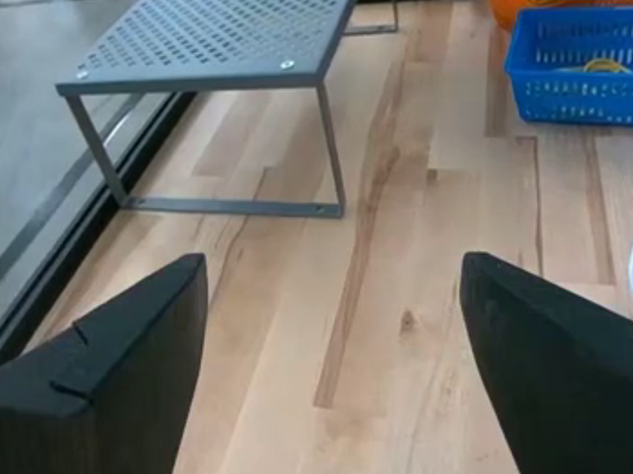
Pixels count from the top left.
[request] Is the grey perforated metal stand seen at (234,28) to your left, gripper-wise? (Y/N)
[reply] Y
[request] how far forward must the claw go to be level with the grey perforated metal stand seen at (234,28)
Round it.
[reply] Approx. 38cm
